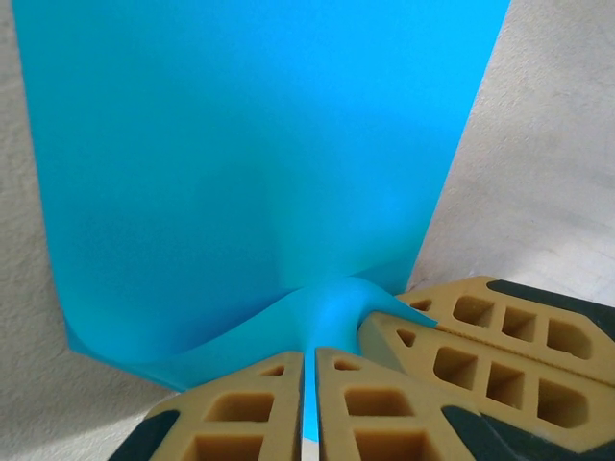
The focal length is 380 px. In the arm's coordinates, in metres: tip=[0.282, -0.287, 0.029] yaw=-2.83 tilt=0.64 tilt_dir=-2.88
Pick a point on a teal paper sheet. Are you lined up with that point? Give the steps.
Teal paper sheet: pixel (244, 156)
Where the gripper would land if lowered vertically: (292, 349)
Gap right in the picture: about -0.007 m
Gap up in the picture: about 0.051 m
Picture right, in the arm's axes = (cos(yaw), sin(yaw)) = (cos(-2.83), sin(-2.83)) = (-0.952, -0.307)
Picture up, in the arm's axes = (-sin(yaw), cos(yaw)) = (0.307, -0.952)
Move = gap right * picture right + gap up * picture up = -0.007 * (-0.952, -0.307) + 0.051 * (0.307, -0.952) = (0.022, -0.046) m
Target = tip + move = (0.282, -0.287) + (0.022, -0.046) = (0.304, -0.333) m
Distance to move = sqrt(0.022^2 + (-0.046)^2) = 0.051 m
Lined up (within 0.02 m)? 0.051 >= 0.02, so no
